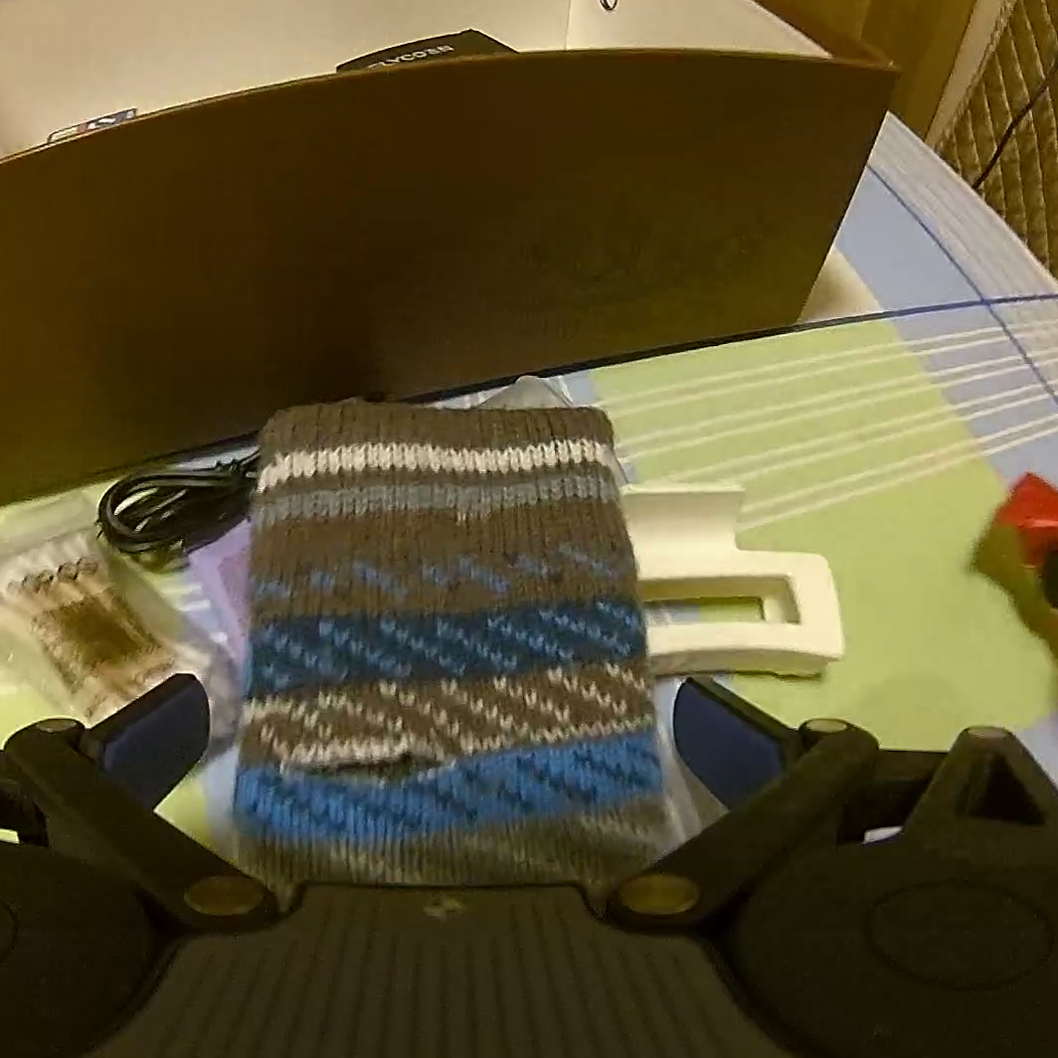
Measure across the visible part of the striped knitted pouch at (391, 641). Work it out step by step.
True span ≈ 8.5 cm
Opposite edges: (248, 642), (646, 640)
Span in the image = √((646 - 248)² + (642 - 640)²) = 398 px
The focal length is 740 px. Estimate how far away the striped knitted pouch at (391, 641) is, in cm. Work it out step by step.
Depth = focal length · true span / span in the image = 740 · 8.5 / 398 = 15.8 cm
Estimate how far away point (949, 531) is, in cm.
21.6
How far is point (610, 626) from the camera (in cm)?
15.4
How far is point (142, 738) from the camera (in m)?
0.111
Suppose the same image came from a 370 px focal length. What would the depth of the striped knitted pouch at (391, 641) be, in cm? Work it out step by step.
Depth = focal length · true span / span in the image = 370 · 8.5 / 398 = 7.9 cm
